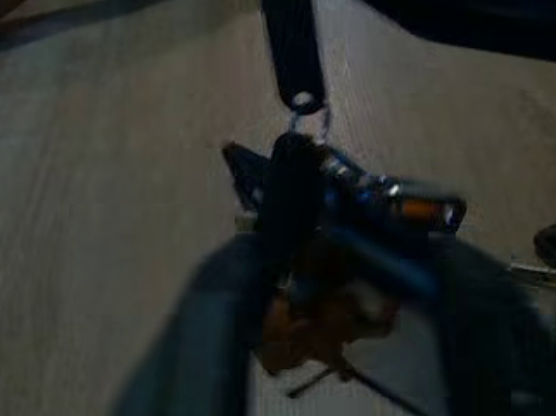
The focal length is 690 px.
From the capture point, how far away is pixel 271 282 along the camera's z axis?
100 mm

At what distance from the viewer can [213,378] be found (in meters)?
0.072

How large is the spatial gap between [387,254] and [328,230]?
0.011m

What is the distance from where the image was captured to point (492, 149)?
0.393 metres

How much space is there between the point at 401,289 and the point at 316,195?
2.1 cm

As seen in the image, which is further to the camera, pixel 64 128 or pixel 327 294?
pixel 64 128

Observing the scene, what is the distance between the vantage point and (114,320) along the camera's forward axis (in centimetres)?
33.7

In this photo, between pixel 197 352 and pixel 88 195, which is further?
pixel 88 195

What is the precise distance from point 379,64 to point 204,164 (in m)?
0.148

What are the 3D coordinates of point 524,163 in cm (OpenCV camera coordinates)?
(13.8, -2.5, 38.1)

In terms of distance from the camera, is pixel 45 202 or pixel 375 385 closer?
pixel 375 385

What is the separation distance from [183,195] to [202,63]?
0.484 feet

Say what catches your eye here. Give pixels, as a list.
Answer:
- small black strap [290, 40]

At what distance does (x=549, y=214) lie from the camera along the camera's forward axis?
0.350 m

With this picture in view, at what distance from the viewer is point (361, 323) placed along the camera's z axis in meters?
0.123

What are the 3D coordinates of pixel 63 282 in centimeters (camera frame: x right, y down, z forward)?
(-11.2, 3.9, 36.1)

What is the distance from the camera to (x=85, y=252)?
1.230 feet

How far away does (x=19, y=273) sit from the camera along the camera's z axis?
0.370 meters
